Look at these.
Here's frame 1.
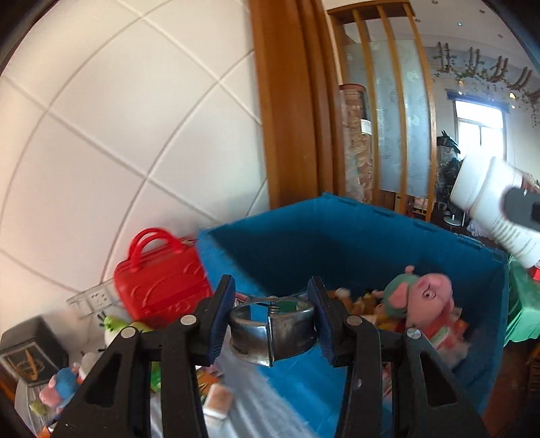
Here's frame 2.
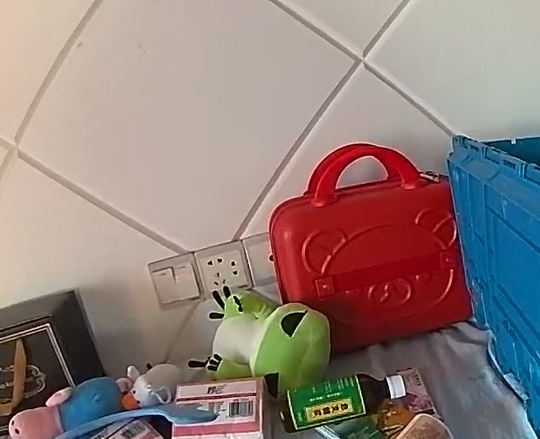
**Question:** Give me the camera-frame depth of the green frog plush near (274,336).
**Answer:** ~63.5 cm.

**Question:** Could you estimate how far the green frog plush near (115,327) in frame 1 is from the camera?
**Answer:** ~38.1 cm.

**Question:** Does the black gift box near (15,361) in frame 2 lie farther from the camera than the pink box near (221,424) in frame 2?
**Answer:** Yes.

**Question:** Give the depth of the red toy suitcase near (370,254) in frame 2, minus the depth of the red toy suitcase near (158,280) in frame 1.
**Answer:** 23.7 cm.

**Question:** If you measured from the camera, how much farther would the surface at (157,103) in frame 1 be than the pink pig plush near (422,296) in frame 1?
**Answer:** ~21.3 cm.

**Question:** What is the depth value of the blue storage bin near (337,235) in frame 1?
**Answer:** ~59.6 cm.

